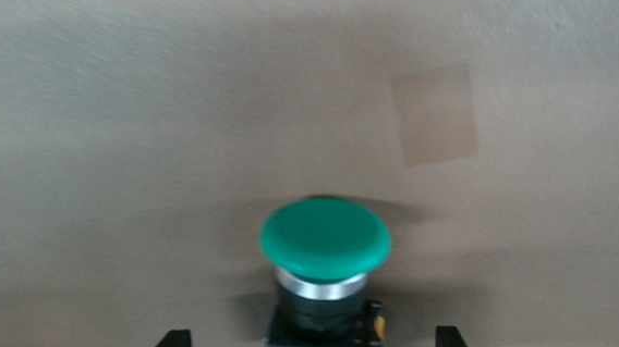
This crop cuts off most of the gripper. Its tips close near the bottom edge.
Operator: How far are the fingers' ends from the green button at (320, 238), in inches? Number only.
Robot: 2.4
